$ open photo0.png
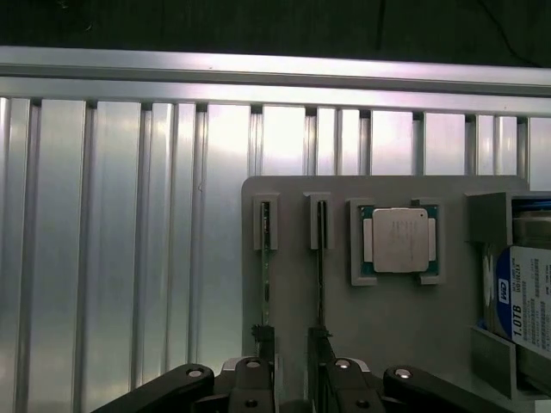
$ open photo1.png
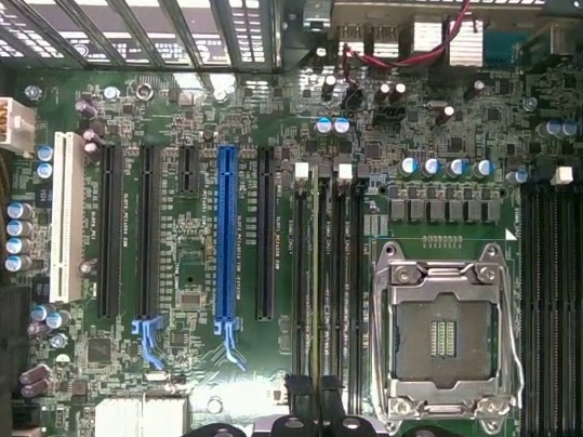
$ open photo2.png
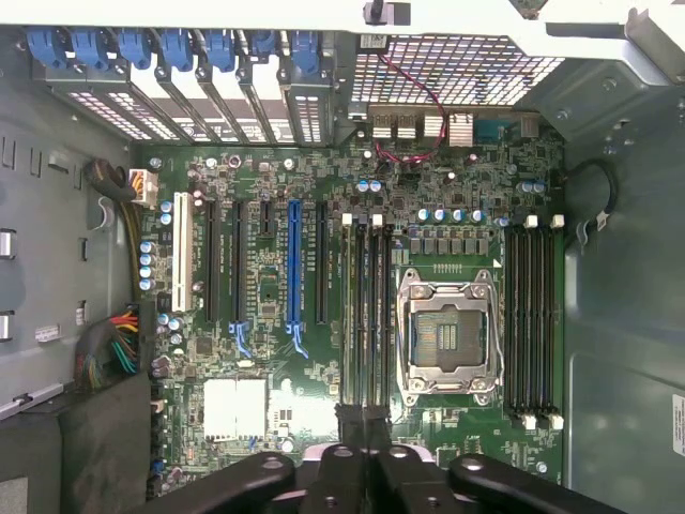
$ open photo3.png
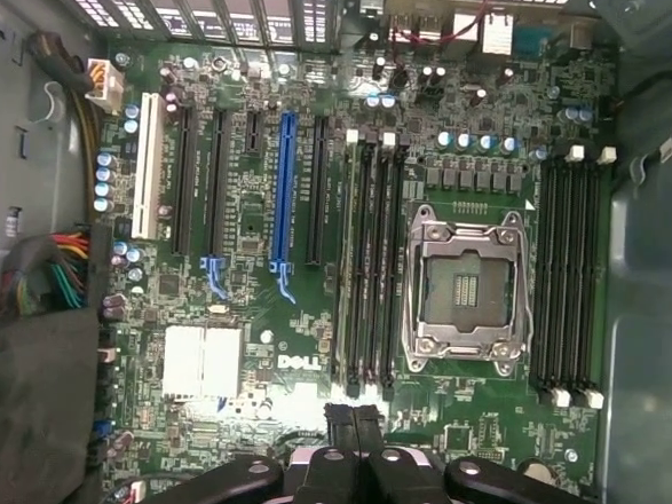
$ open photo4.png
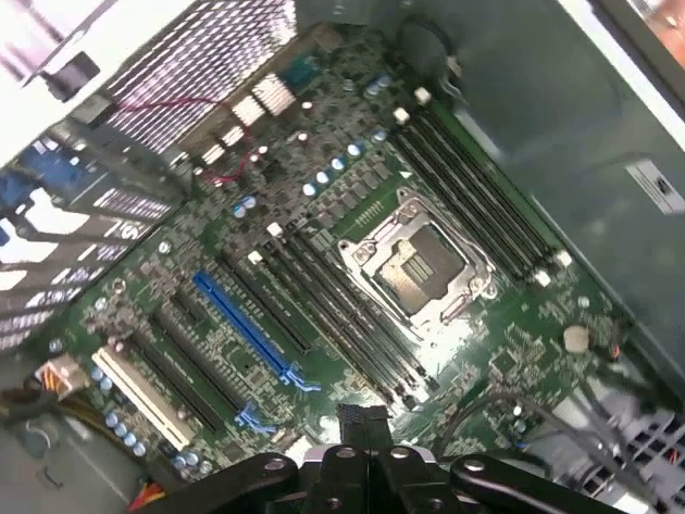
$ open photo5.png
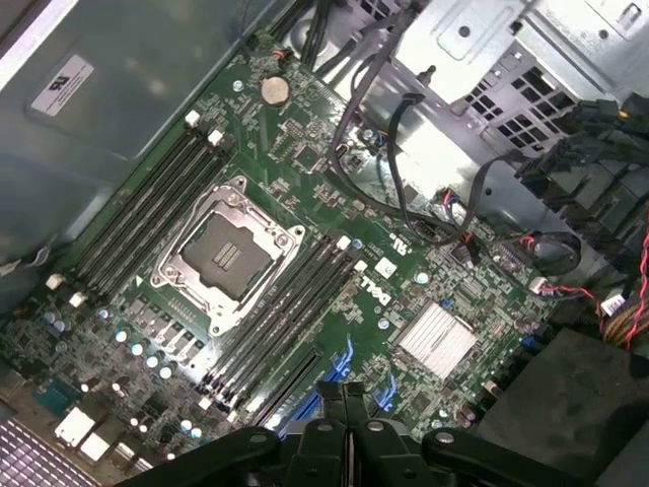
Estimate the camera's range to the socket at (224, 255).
around 290 millimetres

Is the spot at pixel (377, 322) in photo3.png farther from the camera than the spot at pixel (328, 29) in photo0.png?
nope

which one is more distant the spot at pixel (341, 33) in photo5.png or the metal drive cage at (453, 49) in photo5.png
the spot at pixel (341, 33) in photo5.png

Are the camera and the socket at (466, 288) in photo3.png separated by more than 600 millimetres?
nope

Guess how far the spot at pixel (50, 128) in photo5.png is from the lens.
around 191 millimetres

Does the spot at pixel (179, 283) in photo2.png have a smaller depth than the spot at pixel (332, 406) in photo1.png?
nope

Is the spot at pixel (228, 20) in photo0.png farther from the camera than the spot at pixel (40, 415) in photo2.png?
yep

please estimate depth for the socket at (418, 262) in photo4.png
around 302 millimetres

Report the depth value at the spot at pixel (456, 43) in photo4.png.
around 246 millimetres

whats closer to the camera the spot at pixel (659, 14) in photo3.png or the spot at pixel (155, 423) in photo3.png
the spot at pixel (659, 14) in photo3.png

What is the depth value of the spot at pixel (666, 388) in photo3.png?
around 236 millimetres

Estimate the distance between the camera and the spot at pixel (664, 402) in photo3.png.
around 237 millimetres

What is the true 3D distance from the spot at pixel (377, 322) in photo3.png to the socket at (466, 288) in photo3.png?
around 59 millimetres

